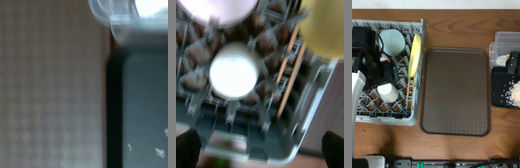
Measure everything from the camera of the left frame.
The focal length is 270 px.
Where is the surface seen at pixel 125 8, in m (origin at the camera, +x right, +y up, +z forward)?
(0.047, 0.083, 0.294)

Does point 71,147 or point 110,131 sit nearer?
point 110,131

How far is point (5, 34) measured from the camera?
357 mm

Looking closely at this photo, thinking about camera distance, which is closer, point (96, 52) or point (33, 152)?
point (96, 52)

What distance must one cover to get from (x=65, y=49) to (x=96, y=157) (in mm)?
134

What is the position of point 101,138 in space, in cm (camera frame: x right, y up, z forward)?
(2.1, -6.5, 31.6)

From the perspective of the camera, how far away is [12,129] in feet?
1.167

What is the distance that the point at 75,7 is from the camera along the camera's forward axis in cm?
32.5

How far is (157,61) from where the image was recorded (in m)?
0.291

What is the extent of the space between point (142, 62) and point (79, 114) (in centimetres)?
9.8

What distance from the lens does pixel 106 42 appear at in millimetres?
311

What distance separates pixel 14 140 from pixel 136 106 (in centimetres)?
16.4

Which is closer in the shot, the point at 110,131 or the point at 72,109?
the point at 110,131

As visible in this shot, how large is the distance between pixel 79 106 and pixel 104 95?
1.75 inches

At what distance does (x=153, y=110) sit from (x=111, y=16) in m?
0.130

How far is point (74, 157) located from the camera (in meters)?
0.328

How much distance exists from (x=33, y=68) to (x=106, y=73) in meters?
0.103

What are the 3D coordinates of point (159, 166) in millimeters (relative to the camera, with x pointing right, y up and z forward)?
(86, -95, 292)

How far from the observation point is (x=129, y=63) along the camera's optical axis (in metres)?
0.302

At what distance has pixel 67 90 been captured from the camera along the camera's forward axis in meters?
0.330

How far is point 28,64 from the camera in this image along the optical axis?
347 mm
